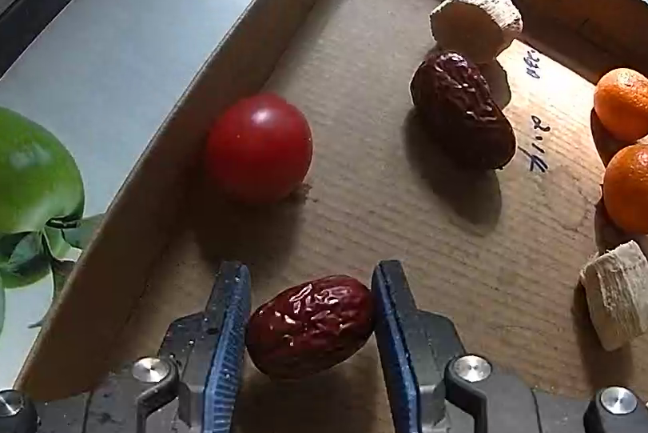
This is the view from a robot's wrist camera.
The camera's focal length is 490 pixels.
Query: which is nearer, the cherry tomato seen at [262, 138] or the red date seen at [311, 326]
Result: the red date
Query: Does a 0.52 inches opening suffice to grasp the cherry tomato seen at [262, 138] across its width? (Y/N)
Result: N
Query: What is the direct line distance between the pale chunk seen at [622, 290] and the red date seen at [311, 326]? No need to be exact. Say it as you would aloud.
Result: four inches
